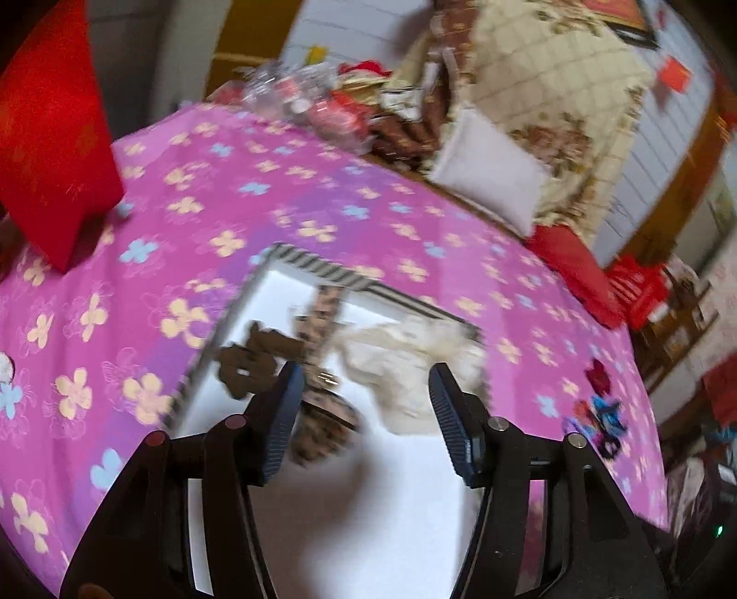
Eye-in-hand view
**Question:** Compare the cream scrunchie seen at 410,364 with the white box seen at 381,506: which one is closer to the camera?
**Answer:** white box

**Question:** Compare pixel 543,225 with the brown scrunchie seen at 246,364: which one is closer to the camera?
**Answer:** brown scrunchie seen at 246,364

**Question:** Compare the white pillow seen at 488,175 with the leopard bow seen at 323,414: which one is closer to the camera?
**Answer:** leopard bow

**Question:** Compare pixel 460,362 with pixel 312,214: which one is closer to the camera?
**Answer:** pixel 460,362

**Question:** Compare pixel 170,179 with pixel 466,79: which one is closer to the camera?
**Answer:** pixel 170,179

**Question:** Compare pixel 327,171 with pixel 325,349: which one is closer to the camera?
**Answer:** pixel 325,349

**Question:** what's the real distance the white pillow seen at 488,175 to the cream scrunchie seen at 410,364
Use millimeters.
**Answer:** 797

